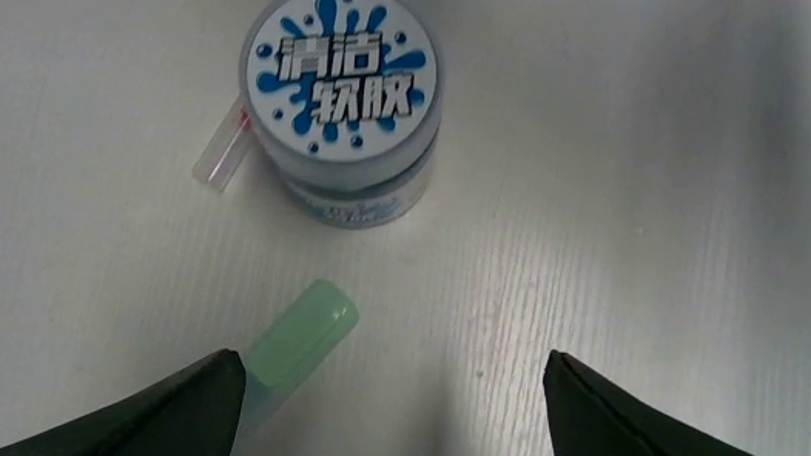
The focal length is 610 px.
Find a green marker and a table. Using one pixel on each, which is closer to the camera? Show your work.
Green marker: pixel (301, 333), depth ≈ 22.9 cm
Table: pixel (682, 153), depth ≈ 25.7 cm
Comparison: 22.9 < 25.7
Answer: green marker
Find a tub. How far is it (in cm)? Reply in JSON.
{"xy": [343, 76], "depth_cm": 18.4}
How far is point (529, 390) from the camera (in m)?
0.242
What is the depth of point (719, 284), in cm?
25.0
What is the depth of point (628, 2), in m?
0.265
